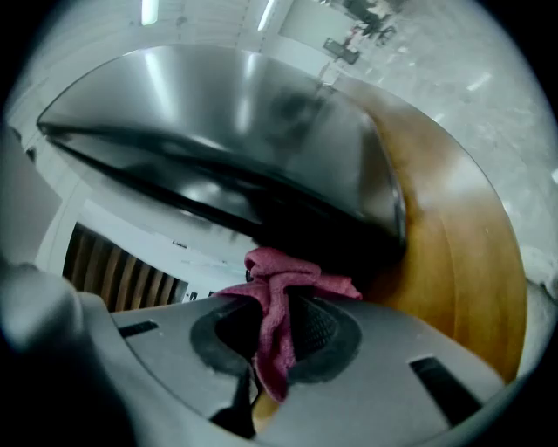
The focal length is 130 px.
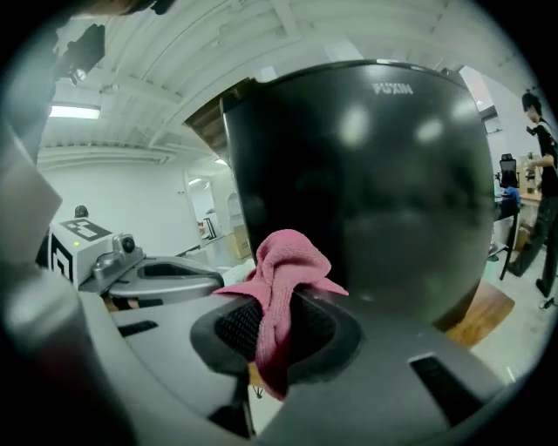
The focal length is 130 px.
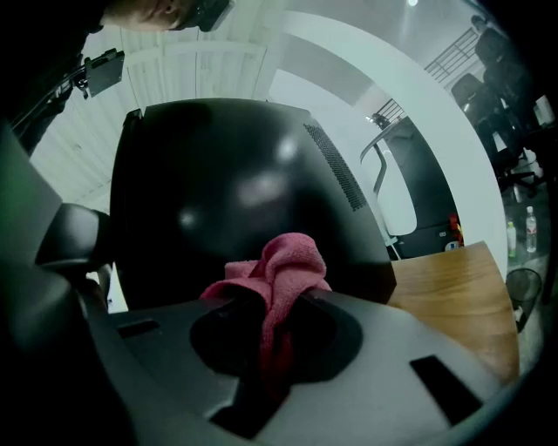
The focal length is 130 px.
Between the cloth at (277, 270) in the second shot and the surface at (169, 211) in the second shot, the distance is 3.555 meters.
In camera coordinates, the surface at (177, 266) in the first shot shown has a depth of 0.948 meters.
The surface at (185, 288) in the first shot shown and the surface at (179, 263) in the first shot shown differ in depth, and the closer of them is the surface at (179, 263) in the first shot shown.
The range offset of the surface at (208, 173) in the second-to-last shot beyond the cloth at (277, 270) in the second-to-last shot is 3.688 meters.
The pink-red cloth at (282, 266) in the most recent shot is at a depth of 0.097 meters.
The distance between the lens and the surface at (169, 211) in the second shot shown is 2.586 meters.
